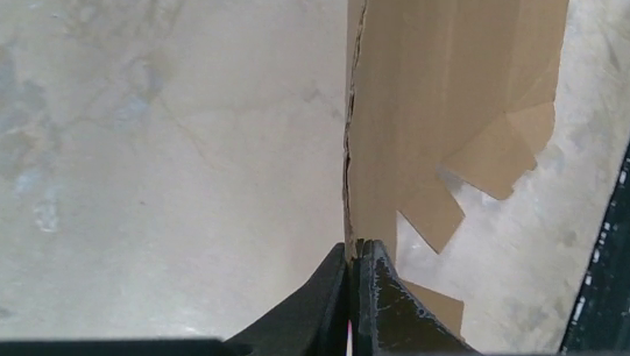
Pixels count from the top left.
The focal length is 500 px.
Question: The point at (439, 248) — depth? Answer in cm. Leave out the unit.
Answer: 36.0

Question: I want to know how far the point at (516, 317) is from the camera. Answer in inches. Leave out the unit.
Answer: 14.5

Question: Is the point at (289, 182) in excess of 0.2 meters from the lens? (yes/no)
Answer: yes

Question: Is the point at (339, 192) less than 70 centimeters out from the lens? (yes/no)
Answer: yes

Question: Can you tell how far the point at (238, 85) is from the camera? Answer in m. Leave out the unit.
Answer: 0.346

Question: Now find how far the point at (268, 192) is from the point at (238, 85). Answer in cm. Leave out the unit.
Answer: 7.5

